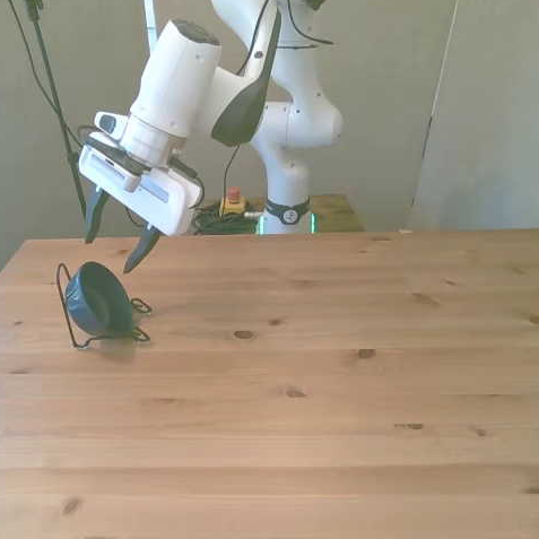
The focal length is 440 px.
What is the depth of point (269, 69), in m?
0.677
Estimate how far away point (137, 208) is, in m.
0.628
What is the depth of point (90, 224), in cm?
68.4
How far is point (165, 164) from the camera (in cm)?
60.1
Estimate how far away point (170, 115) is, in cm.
56.8
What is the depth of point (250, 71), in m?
0.671
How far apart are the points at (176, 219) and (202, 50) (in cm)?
21.2
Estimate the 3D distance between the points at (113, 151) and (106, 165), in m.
0.024
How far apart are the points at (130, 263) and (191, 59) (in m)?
0.296
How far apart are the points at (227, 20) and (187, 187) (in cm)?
34.2
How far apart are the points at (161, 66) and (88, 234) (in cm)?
28.1
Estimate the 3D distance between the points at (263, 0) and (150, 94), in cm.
28.5
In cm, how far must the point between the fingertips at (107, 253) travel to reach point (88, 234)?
4.3
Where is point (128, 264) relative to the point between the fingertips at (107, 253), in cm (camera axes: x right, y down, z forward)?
3.8, 1.8, -3.1
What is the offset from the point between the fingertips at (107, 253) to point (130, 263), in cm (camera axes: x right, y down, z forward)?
4.1, 1.6, -2.8
